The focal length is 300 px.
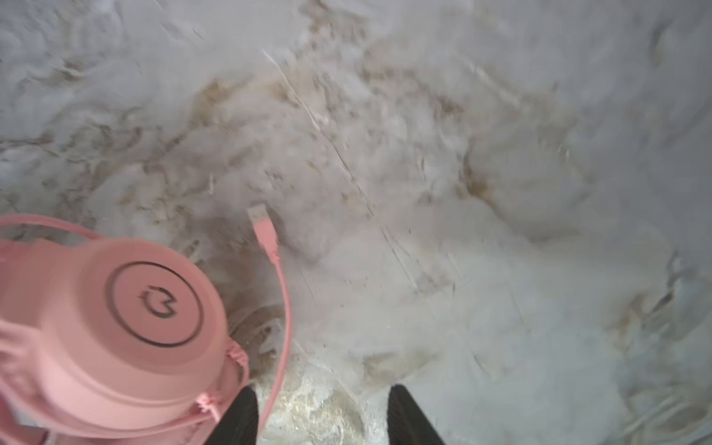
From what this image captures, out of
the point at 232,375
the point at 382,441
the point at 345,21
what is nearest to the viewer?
the point at 232,375

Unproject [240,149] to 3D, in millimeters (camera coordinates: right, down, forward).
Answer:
(-101, -59, 253)

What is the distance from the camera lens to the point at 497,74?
0.24 m

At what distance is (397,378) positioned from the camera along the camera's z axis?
226 mm

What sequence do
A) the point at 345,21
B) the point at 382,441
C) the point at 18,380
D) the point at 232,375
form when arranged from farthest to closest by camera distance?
the point at 345,21, the point at 382,441, the point at 232,375, the point at 18,380

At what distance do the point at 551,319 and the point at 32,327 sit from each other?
0.29 meters

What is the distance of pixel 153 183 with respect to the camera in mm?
257

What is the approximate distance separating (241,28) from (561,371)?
0.36m

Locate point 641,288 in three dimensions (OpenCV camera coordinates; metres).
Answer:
(0.187, 0.041, 0.222)

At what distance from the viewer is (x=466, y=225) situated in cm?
23.4

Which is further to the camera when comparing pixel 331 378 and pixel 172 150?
pixel 172 150

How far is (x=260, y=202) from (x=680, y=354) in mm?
304

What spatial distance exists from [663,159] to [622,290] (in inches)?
3.43

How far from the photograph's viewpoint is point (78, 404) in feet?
0.36

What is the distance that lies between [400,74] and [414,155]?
0.208ft

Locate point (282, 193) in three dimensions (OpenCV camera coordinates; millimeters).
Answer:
(-62, -22, 247)

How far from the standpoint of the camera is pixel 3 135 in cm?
27.5

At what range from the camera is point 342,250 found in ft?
0.78

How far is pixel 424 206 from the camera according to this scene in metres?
0.24

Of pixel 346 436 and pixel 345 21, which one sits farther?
pixel 345 21

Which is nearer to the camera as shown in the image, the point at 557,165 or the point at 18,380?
the point at 18,380

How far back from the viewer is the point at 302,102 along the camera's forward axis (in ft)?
0.83

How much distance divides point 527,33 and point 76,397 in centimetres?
33.8
